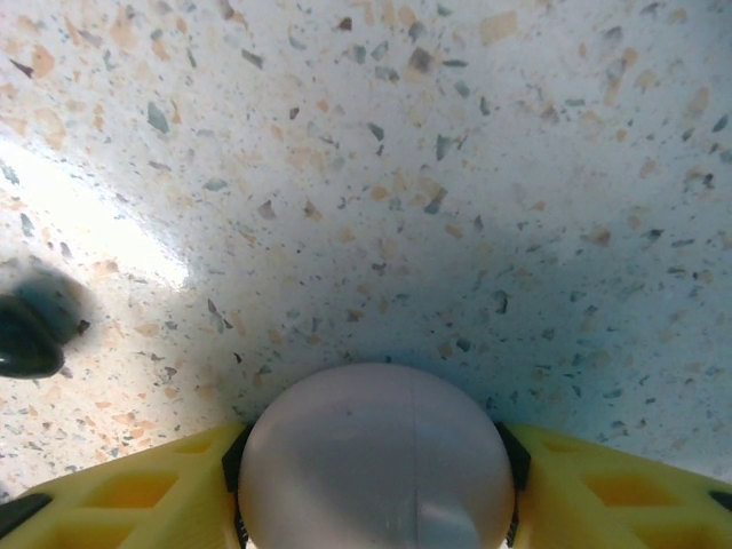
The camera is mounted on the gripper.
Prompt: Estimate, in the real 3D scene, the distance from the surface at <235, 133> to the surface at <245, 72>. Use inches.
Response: 0.4 in or so.

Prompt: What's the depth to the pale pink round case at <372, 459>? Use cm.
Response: Around 7.0 cm.

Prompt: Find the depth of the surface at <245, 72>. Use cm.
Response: It's 6.5 cm away.

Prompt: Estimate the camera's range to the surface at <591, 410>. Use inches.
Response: About 3.5 in from the camera.

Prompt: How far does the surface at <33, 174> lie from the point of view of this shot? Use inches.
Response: I'd estimate 2.8 in.

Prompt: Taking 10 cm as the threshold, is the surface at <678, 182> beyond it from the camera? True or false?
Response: False

